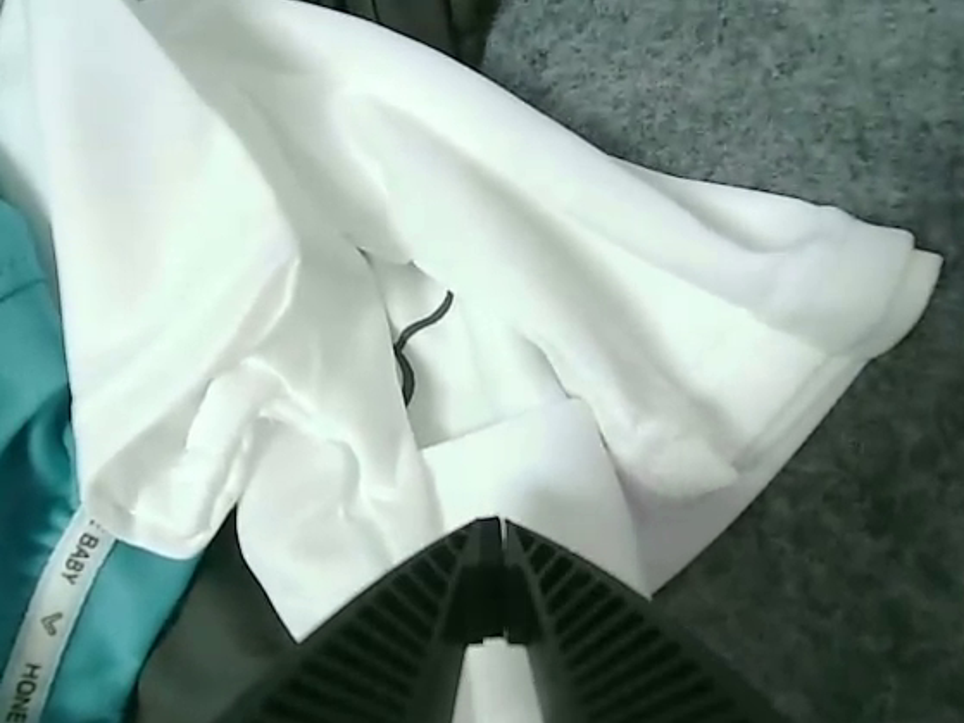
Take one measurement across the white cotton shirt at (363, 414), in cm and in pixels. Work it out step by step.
Actual span: about 11.6 cm
Opposite edges: (283, 620), (492, 84)
Span in the image = sqrt((492 - 283)^2 + (620 - 84)^2) = 575 px
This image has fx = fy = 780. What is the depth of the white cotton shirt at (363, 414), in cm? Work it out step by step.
Depth = focal length * actual span / span in the image = 780 * 11.6 / 575 = 15.7 cm
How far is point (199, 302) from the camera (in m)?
0.141
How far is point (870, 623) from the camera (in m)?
0.147
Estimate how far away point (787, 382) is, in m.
0.155
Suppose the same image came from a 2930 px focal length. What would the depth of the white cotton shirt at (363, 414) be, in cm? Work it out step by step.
Depth = focal length * actual span / span in the image = 2930 * 11.6 / 575 = 59.1 cm
